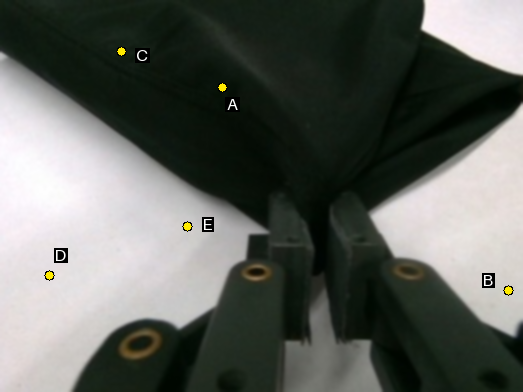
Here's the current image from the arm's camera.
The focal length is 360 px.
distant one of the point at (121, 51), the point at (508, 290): the point at (121, 51)
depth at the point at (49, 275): 113 millimetres
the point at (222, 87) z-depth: 106 millimetres
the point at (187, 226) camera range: 118 millimetres
